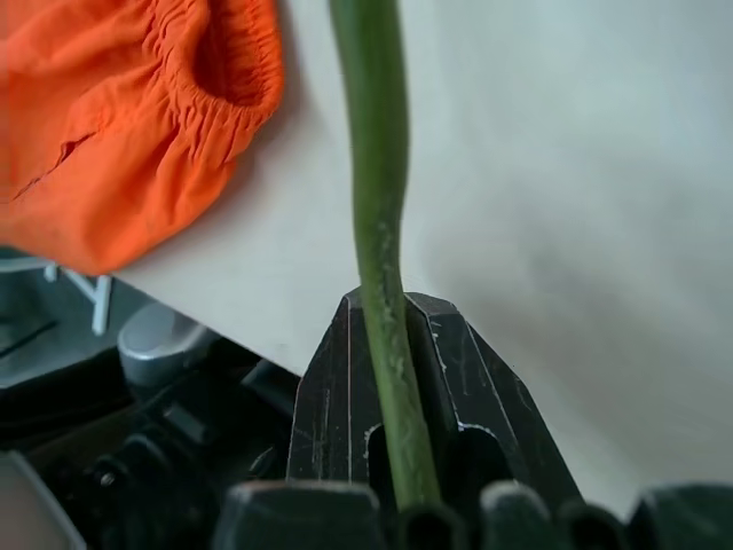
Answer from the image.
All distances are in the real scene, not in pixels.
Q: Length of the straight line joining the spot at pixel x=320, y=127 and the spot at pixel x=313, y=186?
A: Approximately 0.9 inches
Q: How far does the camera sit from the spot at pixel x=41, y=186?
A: Approximately 8.6 inches
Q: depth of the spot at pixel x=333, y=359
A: Approximately 2.7 inches
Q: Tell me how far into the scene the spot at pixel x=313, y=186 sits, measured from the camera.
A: Approximately 6.9 inches
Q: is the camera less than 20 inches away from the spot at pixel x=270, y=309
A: Yes
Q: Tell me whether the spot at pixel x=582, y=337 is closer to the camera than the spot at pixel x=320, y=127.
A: Yes
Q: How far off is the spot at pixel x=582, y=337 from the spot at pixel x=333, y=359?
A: Approximately 3.6 inches
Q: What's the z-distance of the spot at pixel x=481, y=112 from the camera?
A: Approximately 5.4 inches
